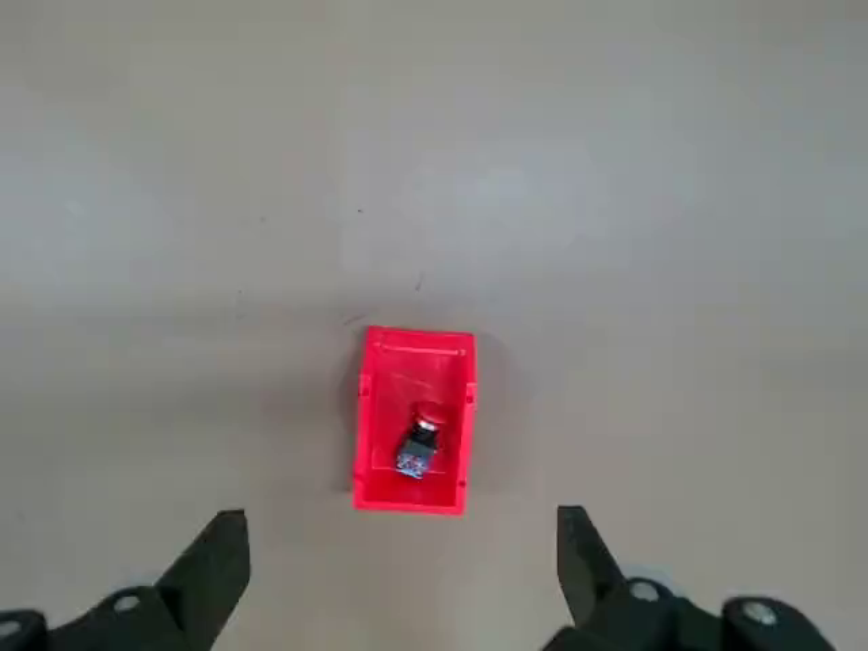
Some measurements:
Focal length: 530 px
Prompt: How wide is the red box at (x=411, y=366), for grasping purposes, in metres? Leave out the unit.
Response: 0.114

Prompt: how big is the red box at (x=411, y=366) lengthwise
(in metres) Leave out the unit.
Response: 0.184

